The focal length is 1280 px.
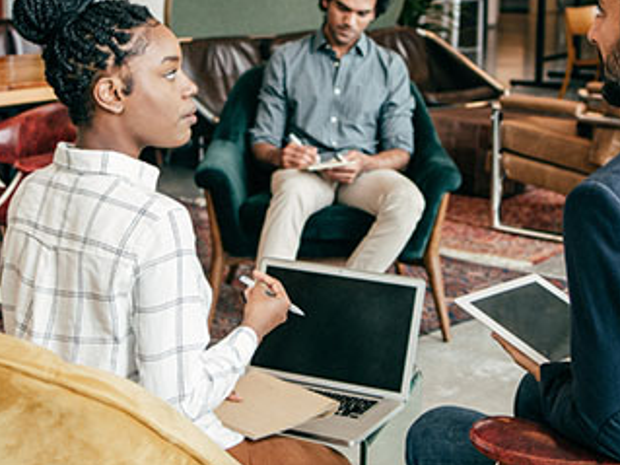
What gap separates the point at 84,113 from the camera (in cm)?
200

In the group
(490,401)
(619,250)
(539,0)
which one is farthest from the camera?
(539,0)

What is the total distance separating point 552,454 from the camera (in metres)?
1.83

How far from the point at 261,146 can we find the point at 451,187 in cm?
66

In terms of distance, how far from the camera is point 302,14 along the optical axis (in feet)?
22.5

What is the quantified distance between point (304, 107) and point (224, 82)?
1.77 meters

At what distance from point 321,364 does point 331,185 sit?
6.12ft

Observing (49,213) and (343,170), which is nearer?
(49,213)

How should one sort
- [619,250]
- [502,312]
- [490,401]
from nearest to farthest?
[619,250], [502,312], [490,401]

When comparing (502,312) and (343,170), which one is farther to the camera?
(343,170)

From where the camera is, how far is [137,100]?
6.50 feet

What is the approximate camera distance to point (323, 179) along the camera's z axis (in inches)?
169

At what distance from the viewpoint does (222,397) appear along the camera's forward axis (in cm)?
191

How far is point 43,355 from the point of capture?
4.43 feet

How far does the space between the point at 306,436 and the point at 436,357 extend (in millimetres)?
2166

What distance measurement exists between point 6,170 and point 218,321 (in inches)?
43.8

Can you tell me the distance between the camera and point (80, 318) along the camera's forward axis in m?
1.85

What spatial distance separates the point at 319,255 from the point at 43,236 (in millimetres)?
2471

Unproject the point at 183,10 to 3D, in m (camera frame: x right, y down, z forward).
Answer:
(-0.62, -1.09, 6.24)

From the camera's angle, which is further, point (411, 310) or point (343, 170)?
point (343, 170)

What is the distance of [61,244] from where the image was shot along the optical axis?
185 centimetres

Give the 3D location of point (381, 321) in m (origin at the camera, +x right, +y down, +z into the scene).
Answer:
(0.13, 0.17, 2.42)

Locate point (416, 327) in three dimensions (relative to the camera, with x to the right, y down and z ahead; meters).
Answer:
(0.20, 0.18, 2.39)
